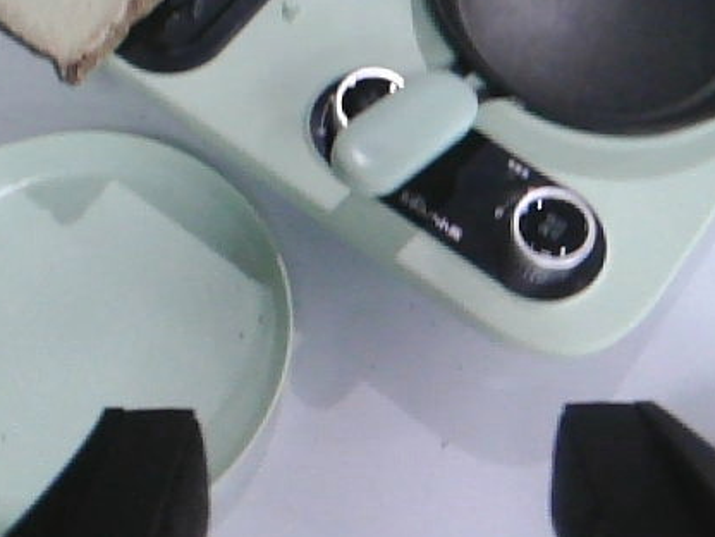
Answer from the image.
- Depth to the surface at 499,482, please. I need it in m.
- 0.371 m.
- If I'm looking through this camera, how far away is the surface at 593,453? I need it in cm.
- 10.2 cm.
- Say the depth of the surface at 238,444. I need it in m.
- 0.357 m.
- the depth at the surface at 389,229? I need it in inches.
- 13.2 in.
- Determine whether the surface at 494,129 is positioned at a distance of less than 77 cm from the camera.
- Yes.
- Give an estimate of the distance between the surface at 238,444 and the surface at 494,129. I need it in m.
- 0.169 m.
